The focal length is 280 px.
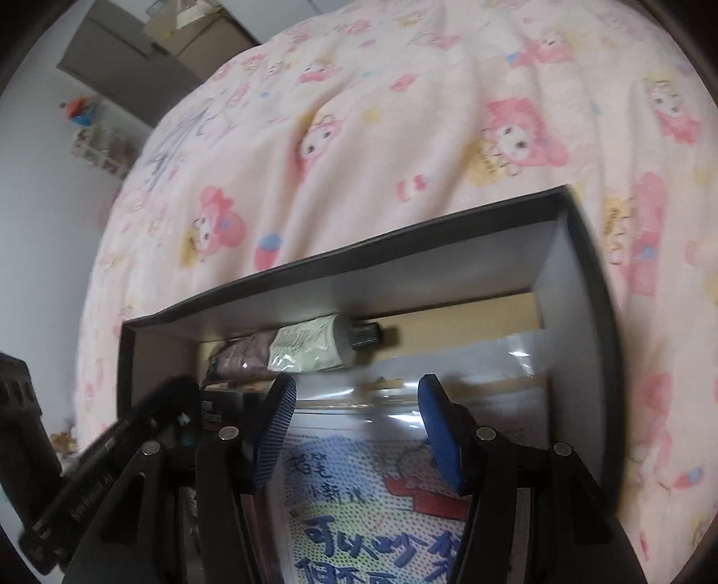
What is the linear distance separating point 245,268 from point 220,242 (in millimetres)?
44

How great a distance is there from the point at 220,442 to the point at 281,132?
28.9 cm

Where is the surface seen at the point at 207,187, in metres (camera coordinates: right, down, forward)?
(-0.172, -0.137, 0.263)

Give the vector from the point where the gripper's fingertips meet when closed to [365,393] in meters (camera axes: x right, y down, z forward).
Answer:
(0.004, 0.012, 0.022)

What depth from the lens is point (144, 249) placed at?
453 millimetres

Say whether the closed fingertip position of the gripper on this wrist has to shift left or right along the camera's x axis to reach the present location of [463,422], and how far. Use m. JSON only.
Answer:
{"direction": "right", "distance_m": 0.034}

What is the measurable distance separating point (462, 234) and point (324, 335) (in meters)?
0.096

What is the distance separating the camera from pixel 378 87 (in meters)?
0.201

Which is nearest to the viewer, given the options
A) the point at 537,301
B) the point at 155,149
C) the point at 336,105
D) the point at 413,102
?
the point at 537,301

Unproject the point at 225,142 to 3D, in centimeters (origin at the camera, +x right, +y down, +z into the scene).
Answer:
(-16.2, -20.3, 27.0)

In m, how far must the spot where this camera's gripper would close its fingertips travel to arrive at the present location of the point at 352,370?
0.035

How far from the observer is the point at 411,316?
16.6 cm

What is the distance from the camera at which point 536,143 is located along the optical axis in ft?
0.489

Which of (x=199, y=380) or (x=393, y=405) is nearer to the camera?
(x=393, y=405)

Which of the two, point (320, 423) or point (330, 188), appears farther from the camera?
point (330, 188)

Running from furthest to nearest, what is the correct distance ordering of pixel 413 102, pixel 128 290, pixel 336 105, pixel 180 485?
pixel 128 290
pixel 336 105
pixel 413 102
pixel 180 485

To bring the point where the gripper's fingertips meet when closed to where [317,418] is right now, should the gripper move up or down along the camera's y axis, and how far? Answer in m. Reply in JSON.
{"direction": "down", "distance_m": 0.031}

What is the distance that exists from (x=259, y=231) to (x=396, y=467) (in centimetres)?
22.6

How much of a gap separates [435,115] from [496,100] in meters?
0.060

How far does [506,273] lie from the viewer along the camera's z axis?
0.373ft

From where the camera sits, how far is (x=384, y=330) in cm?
16.9

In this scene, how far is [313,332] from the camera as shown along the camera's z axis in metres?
0.160

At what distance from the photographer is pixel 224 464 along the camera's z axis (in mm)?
63

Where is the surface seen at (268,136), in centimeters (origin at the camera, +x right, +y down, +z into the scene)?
(-9.6, -18.4, 24.7)

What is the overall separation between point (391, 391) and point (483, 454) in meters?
0.082

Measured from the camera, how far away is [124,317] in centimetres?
42.1

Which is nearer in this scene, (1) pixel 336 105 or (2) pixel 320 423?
(2) pixel 320 423
